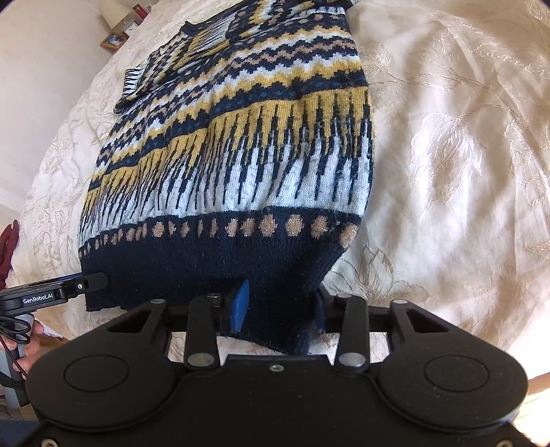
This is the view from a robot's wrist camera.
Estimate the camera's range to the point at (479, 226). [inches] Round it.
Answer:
About 4 inches from the camera.
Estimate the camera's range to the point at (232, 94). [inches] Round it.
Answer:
About 8 inches from the camera.
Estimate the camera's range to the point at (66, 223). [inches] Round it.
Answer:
About 12 inches from the camera.
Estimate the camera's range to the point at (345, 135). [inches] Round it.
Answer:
About 6 inches from the camera.
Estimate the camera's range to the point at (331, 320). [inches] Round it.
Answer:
About 4 inches from the camera.
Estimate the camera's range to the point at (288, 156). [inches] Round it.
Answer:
About 7 inches from the camera.
